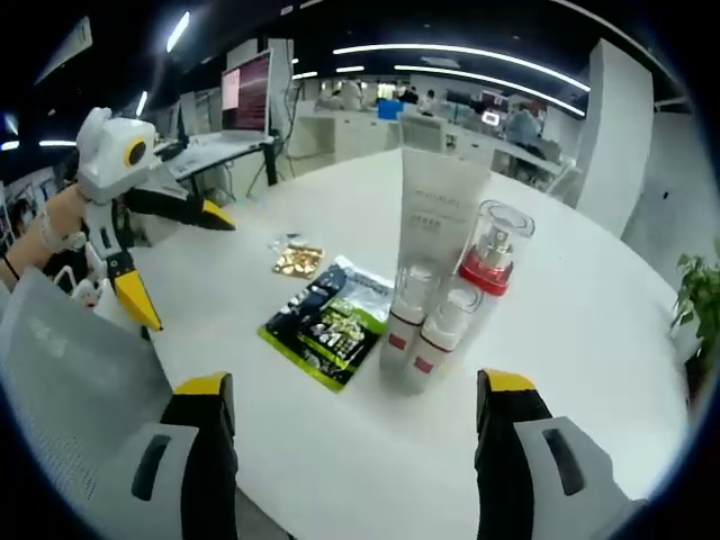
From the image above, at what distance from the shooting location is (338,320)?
26.3 cm

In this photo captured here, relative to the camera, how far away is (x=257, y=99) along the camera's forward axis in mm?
444

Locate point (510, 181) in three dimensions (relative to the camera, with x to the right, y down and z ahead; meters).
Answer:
(0.619, -0.361, 0.766)

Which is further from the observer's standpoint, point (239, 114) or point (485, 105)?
point (485, 105)

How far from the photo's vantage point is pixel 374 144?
95.89 inches

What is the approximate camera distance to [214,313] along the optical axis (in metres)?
0.266

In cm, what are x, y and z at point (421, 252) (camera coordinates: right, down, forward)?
(4.8, -1.4, 17.1)

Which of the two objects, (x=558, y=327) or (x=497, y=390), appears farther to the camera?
(x=558, y=327)

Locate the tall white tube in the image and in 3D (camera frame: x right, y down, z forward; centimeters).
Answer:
[433, 231], at (5.3, -2.8, 15.7)

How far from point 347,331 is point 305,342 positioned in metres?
0.046

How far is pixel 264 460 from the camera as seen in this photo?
0.473 feet

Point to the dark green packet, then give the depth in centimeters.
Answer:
(329, 321), 26.2 centimeters

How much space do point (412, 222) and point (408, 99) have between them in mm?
5415

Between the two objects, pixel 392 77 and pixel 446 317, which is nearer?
pixel 446 317

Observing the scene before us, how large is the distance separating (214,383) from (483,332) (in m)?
0.276

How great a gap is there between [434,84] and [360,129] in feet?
9.875

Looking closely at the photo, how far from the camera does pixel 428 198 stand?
0.148m

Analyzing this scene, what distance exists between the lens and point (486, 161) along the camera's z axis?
1.846 m

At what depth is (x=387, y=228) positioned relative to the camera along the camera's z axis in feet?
1.387
